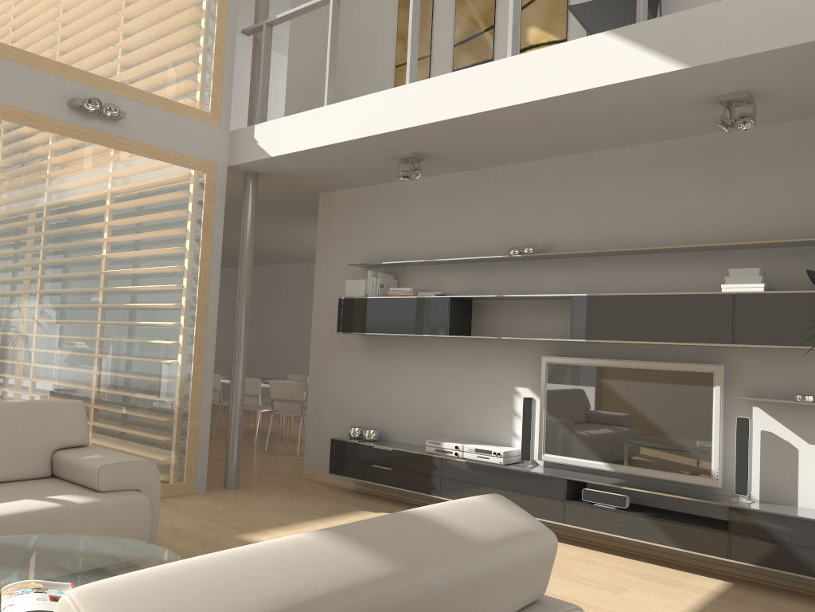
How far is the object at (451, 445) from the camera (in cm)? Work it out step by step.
Edges: (425, 444), (471, 443)
Actual size: about 34.9 cm
Size in the image = sqrt((471 - 425)^2 + (444 - 443)^2) = 46 px
Focal length: about 710 px
Depth = focal length * actual size / size in the image = 710 * 34.9 / 46 = 538.7 cm
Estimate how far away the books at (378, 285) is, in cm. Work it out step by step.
Edges: (374, 271), (374, 296)
Actual size: about 21.8 cm
Size in the image = 296 - 271 = 25 px
Depth = focal length * actual size / size in the image = 710 * 21.8 / 25 = 619.1 cm
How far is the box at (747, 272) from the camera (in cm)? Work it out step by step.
Edges: (728, 272), (766, 271)
Actual size: about 22.2 cm
Size in the image = sqrt((766 - 728)^2 + (272 - 271)^2) = 38 px
Depth = focal length * actual size / size in the image = 710 * 22.2 / 38 = 414.8 cm
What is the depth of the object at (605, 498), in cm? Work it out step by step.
Edges: (581, 495), (629, 503)
Actual size: about 31.1 cm
Size in the image = sqrt((629 - 581)^2 + (503 - 495)^2) = 49 px
Depth = focal length * actual size / size in the image = 710 * 31.1 / 49 = 450.6 cm
